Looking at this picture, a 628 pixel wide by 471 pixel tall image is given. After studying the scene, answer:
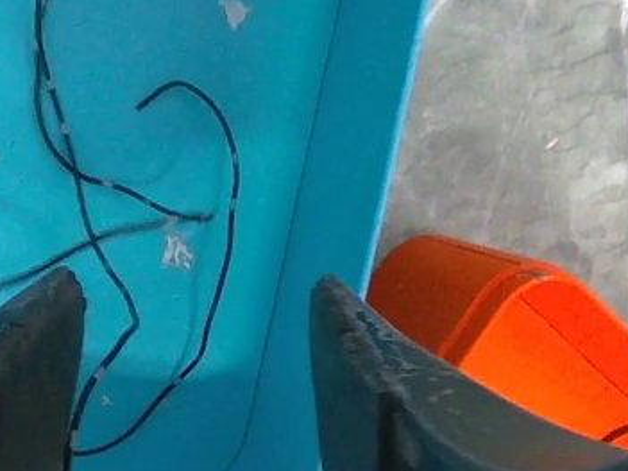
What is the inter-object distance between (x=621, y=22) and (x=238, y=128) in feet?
0.481

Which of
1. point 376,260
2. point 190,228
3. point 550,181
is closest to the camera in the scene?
point 190,228

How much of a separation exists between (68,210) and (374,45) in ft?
0.314

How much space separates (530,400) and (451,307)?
89 millimetres

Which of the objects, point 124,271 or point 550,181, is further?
point 550,181

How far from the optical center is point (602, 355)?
0.268 meters

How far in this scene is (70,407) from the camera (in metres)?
0.131

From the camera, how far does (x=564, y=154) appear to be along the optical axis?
27.9 centimetres

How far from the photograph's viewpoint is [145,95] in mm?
216

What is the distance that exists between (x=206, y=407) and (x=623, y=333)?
0.121 m

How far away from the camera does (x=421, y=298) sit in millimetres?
228

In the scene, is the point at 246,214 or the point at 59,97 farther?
the point at 246,214

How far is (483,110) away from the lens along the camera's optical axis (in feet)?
0.865

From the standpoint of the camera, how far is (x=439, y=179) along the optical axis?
261 millimetres

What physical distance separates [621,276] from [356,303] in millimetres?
202

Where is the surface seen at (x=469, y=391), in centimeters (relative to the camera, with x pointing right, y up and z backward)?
(1.7, -1.7, -9.1)

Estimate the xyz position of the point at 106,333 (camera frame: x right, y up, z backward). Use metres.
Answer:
(-0.061, -0.029, -0.221)

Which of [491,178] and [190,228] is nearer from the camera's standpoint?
[190,228]

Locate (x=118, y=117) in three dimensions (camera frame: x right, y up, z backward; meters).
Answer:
(-0.056, 0.034, -0.214)

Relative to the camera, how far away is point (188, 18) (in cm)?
21.7

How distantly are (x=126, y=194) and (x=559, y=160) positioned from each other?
15.2 centimetres

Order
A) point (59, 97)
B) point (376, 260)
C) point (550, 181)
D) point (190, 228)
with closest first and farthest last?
point (59, 97), point (190, 228), point (376, 260), point (550, 181)

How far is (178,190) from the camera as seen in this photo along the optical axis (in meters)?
0.223
